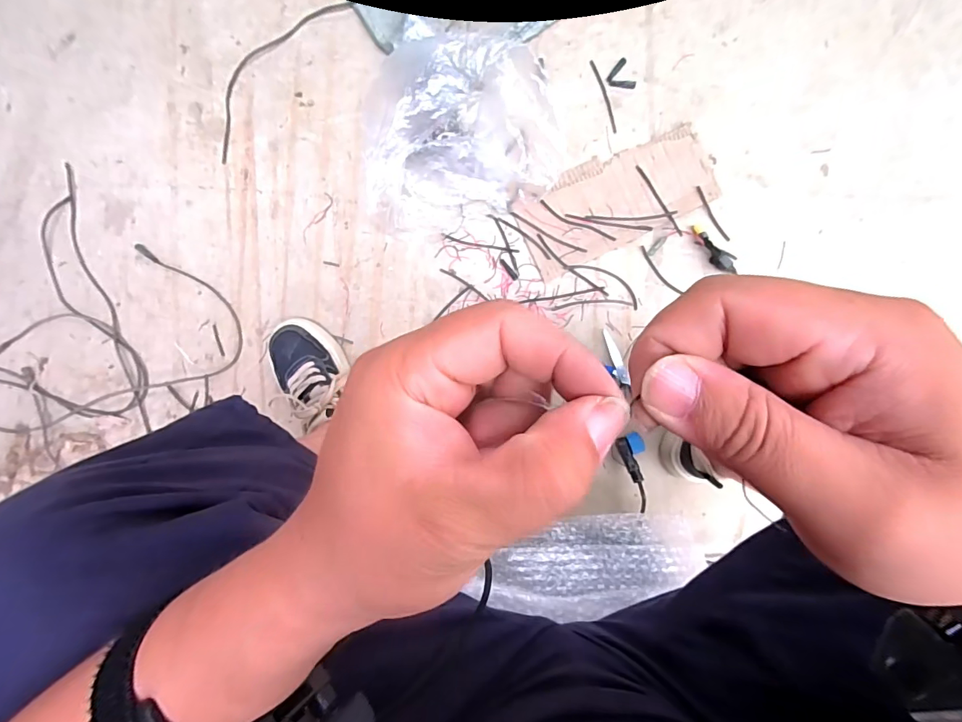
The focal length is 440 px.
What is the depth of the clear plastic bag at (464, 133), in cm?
60.6
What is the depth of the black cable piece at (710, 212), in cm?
67.3
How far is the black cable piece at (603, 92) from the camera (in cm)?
67.4
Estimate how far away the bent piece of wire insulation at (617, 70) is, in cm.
67.0
